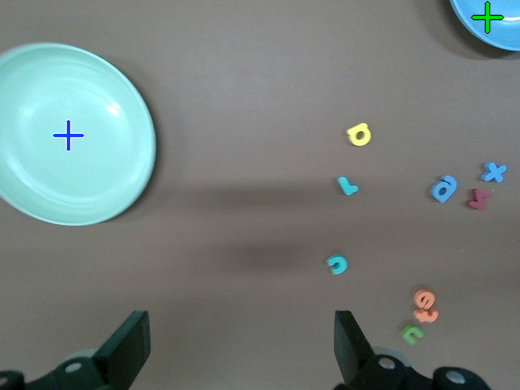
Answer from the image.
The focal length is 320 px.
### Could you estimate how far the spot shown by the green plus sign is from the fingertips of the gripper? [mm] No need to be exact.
427

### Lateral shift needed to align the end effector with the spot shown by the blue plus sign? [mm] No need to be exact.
left by 216

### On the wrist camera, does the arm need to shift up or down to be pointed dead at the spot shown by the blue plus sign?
up

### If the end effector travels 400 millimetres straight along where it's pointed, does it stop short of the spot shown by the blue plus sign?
no

